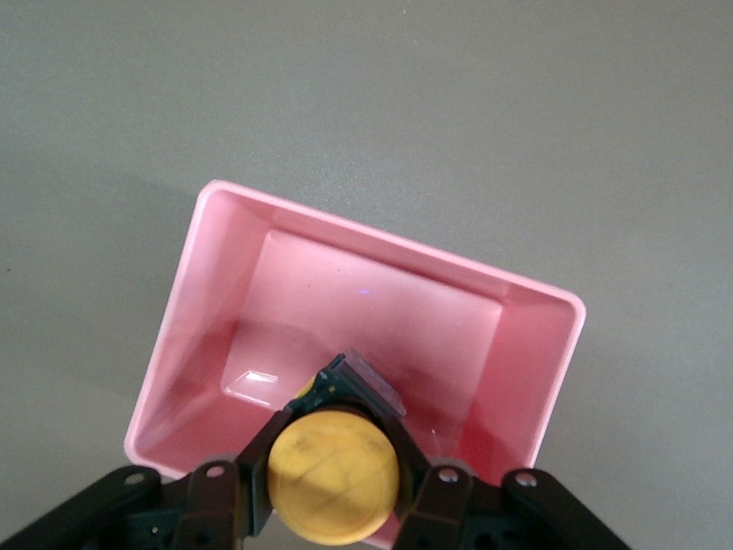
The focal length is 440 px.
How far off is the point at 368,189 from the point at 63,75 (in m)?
0.169

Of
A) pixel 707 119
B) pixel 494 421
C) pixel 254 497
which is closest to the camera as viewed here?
pixel 254 497

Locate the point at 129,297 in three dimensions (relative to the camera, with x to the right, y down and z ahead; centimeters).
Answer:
(-12.5, 1.1, 23.1)

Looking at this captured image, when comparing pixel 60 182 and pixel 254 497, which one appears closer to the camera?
pixel 254 497

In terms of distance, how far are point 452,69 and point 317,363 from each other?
166 millimetres

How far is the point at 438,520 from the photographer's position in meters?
0.092

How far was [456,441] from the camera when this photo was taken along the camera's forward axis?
0.231 metres

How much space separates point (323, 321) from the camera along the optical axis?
22.9cm

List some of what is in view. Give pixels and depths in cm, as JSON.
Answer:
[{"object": "yellow button", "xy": [332, 477], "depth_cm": 12.1}]

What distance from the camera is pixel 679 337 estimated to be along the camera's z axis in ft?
0.741

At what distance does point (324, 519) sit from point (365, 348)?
0.370ft

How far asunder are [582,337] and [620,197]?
74mm

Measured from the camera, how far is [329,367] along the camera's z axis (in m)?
0.169

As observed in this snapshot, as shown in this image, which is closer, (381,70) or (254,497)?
(254,497)

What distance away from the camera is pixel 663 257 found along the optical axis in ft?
0.737

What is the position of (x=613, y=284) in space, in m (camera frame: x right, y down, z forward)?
(0.125, 0.004, 0.226)

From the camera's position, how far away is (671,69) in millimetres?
221

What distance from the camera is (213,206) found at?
162 mm
